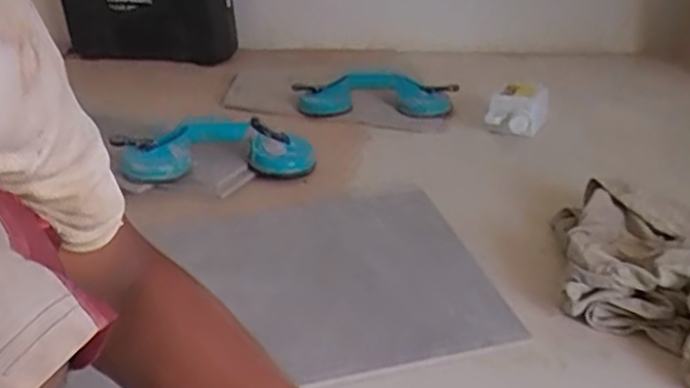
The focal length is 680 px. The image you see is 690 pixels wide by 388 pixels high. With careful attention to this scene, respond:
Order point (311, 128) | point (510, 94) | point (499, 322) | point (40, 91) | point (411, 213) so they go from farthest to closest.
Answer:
point (311, 128) → point (510, 94) → point (411, 213) → point (499, 322) → point (40, 91)

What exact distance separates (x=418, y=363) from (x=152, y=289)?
1.236 ft

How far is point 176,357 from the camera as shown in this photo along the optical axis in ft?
1.430

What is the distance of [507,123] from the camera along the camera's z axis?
1214mm

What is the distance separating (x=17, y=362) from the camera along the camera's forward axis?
0.231 m

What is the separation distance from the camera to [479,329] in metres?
0.756

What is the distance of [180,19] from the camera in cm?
174.4

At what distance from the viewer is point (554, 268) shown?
3.082 ft

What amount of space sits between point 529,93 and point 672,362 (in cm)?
57.4

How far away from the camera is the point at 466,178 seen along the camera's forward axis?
1.231m

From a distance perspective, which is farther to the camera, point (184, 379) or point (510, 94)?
point (510, 94)

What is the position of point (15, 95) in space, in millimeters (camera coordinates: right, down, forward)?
(-126, -38, 259)

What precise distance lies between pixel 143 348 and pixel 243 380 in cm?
7.3

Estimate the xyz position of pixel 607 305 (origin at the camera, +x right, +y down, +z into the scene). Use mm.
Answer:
(290, 123, 746)

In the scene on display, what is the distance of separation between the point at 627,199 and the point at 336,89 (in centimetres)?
69.3

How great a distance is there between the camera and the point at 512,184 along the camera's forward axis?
3.691ft

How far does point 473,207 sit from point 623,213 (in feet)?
1.167

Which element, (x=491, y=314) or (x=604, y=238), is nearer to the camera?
(x=491, y=314)

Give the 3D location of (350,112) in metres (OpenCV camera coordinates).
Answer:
(0.011, -0.172, 1.425)

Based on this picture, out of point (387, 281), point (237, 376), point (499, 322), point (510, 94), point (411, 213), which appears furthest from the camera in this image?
point (510, 94)

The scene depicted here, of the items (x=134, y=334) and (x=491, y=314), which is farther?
(x=491, y=314)

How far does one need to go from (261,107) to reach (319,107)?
0.587ft

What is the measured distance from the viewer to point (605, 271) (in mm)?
750
